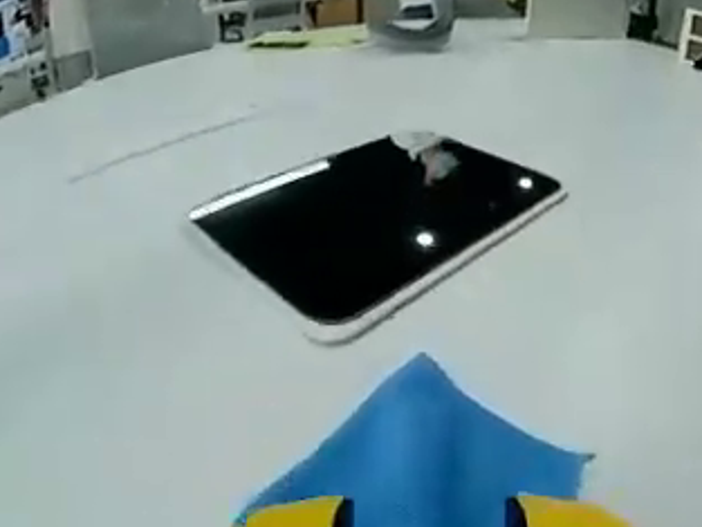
Q1. distance from camera to the spot at pixel column 422, row 216? Use a full sentence.
A1. Judging by eye, the spot at pixel column 422, row 216 is 29.4 cm from the camera.

Q2. please estimate depth for the spot at pixel column 438, row 353
Use a full sentence.
A2. The distance from the camera to the spot at pixel column 438, row 353 is 20.4 cm.

Q3. Which of the spot at pixel column 687, row 505 and the spot at pixel column 176, row 155 is at the front, depth-wise? Use a full sentence.
A3. Looking at the spot at pixel column 687, row 505 and the spot at pixel column 176, row 155, the camera sits closer to the spot at pixel column 687, row 505.

Q4. What's the range from the camera to the spot at pixel column 644, row 438? Use a full sentence.
A4. Judging by eye, the spot at pixel column 644, row 438 is 15.4 cm from the camera.

Q5. From the camera, how far is the spot at pixel column 487, row 492? Use a full sentence.
A5. The z-distance from the camera to the spot at pixel column 487, row 492 is 13.7 cm.

Q6. In this picture, how far from the camera is the spot at pixel column 41, row 70? Use a full sentence.
A6. The spot at pixel column 41, row 70 appears at a camera distance of 208.3 cm.

Q7. How far is the spot at pixel column 687, row 505 away from the spot at pixel column 487, row 492? Use a full sentence.
A7. The distance of the spot at pixel column 687, row 505 from the spot at pixel column 487, row 492 is about 8.1 cm.

